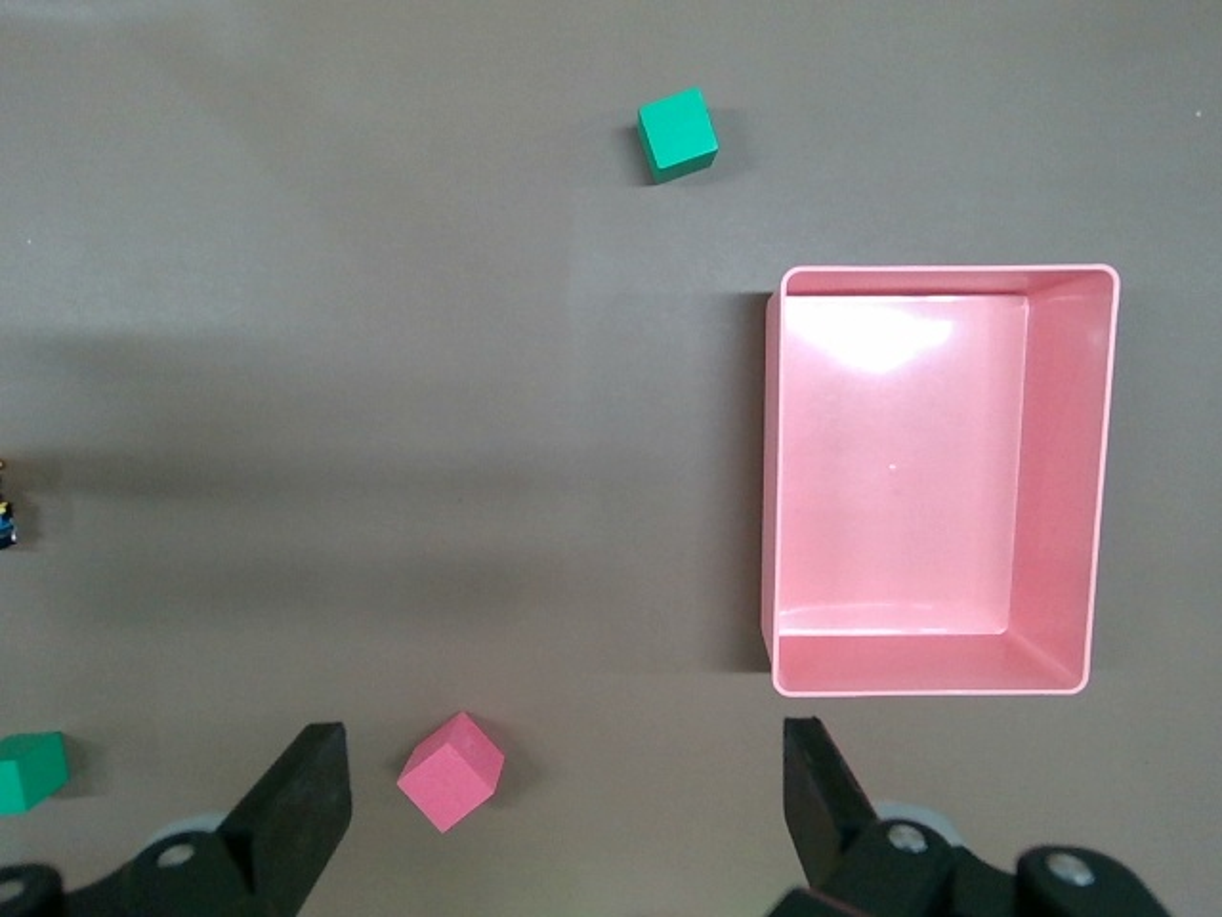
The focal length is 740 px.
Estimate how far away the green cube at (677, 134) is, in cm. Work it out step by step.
Actual size: about 5.3 cm
Endpoints: (644, 146), (711, 124)
Size in pixels = sqrt((711 - 644)^2 + (146 - 124)^2) = 71 px
Depth = focal length * actual size / size in pixels = 740 * 5.3 / 71 = 55.2 cm
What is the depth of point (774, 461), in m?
0.58
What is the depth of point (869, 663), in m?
0.61
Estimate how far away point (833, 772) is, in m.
0.12
